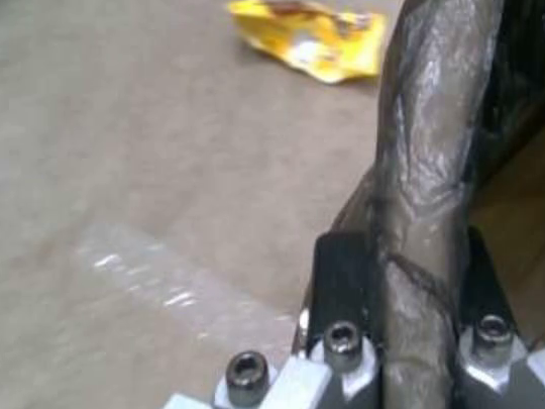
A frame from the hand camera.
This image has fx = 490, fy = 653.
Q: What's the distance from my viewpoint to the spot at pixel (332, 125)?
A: approximately 0.562 metres
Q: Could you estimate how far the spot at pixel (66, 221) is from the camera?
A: approximately 0.496 metres
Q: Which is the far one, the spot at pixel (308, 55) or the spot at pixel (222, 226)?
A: the spot at pixel (308, 55)
